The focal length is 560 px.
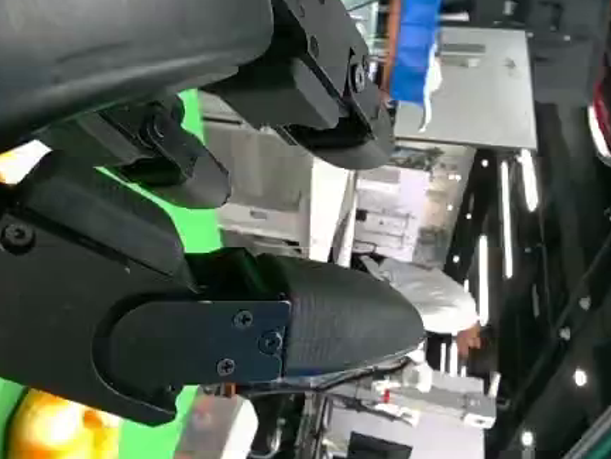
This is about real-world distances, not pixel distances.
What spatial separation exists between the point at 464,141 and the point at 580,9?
1.141m

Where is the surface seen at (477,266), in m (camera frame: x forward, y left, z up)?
(6.561, -1.991, -0.423)

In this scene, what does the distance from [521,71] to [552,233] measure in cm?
492.0

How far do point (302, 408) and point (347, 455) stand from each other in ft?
1.382

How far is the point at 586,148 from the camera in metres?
5.849

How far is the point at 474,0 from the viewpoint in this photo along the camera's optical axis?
2168 mm

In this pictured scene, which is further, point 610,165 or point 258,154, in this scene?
point 610,165

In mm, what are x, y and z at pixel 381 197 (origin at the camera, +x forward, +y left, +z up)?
(7481, -1010, 440)

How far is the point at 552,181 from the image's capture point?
6061 mm

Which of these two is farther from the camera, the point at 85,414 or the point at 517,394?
the point at 517,394

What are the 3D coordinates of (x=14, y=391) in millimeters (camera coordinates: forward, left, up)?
(354, 187, -105)

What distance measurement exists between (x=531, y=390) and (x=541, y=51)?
4171 millimetres

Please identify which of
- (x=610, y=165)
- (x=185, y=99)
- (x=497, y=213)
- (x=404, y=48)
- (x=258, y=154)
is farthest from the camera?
(x=497, y=213)

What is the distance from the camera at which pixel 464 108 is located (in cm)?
144.1

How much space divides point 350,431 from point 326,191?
239.6cm

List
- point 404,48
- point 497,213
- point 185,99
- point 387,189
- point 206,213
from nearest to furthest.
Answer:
point 185,99 → point 206,213 → point 404,48 → point 497,213 → point 387,189

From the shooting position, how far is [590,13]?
81.78 inches

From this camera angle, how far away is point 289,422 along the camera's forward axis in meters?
3.410

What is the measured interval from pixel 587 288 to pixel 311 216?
4325 millimetres

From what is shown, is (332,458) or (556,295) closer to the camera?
(332,458)

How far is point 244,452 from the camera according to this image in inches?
92.87

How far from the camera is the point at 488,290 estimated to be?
638.9 centimetres

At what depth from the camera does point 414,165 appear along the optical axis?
7.354m
